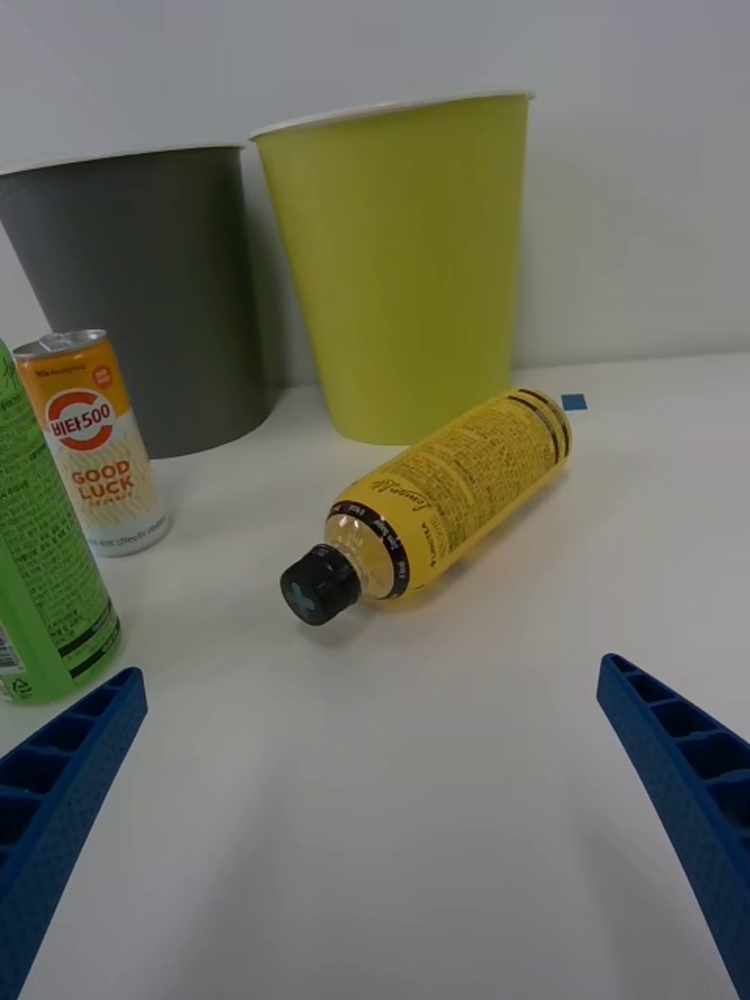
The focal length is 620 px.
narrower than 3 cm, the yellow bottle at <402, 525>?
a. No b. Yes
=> a
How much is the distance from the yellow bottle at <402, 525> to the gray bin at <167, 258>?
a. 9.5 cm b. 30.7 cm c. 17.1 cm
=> b
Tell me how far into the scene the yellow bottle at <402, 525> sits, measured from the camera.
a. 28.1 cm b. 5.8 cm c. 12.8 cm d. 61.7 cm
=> a
